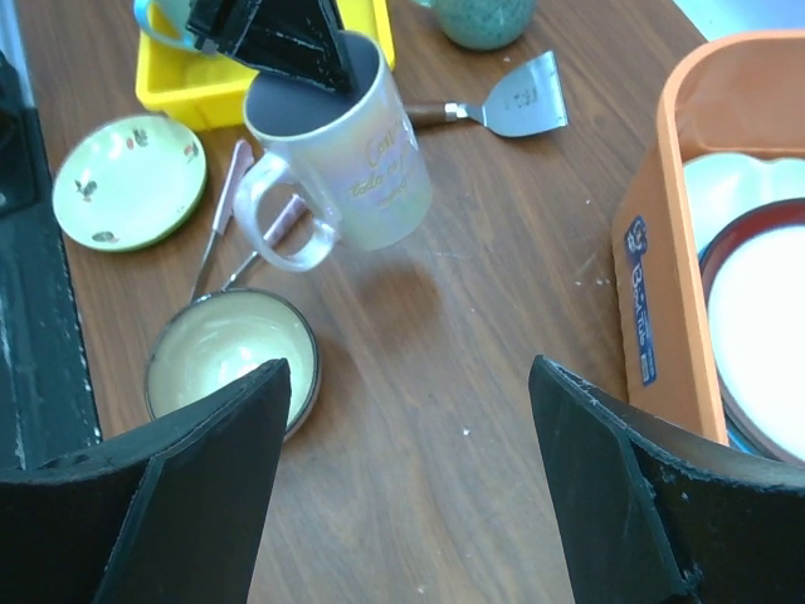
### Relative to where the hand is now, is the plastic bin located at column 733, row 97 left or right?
Right

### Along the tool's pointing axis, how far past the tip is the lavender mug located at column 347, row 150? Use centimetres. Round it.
16 cm

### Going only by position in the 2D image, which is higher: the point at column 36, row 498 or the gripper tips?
The gripper tips

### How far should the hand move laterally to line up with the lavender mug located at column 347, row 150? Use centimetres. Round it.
Left by 3 cm

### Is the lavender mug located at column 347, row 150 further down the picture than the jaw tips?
No

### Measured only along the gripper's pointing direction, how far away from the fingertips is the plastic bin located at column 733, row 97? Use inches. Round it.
10 in

